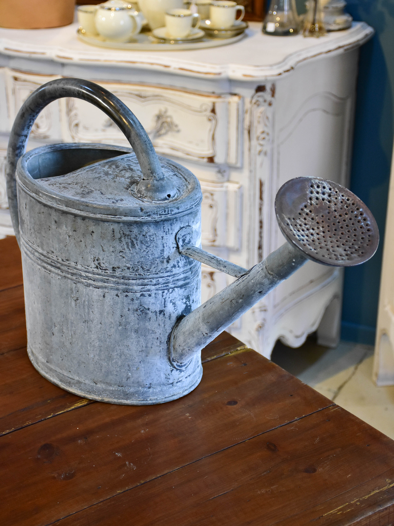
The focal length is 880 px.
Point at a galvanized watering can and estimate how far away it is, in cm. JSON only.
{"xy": [143, 255], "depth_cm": 122.3}
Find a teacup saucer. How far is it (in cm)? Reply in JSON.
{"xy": [189, 37], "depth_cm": 237.2}
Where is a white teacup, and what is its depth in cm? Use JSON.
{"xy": [181, 22], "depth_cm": 232.5}
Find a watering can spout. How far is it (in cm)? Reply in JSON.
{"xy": [306, 237], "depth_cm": 108.5}
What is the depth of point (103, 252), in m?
1.223
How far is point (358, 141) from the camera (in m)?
2.801
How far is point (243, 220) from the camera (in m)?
2.344
